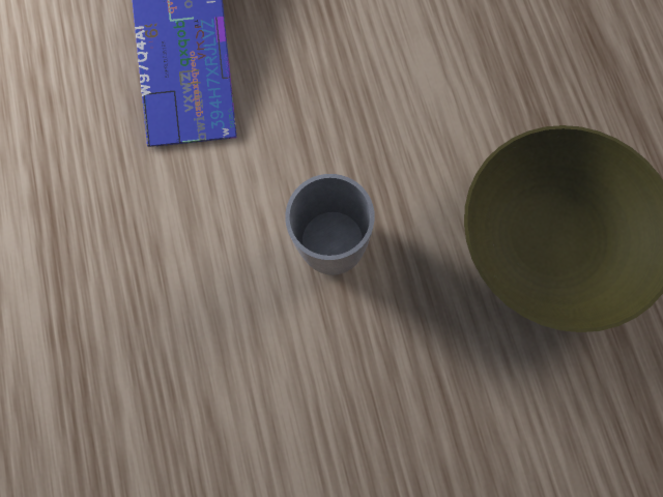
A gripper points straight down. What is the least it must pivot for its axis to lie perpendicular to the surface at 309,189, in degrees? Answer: 89
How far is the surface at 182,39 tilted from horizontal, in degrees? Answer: 12
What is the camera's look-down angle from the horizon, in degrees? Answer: 78
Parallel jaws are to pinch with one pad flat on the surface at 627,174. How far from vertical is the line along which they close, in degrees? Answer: 54
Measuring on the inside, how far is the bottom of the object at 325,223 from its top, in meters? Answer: 0.082
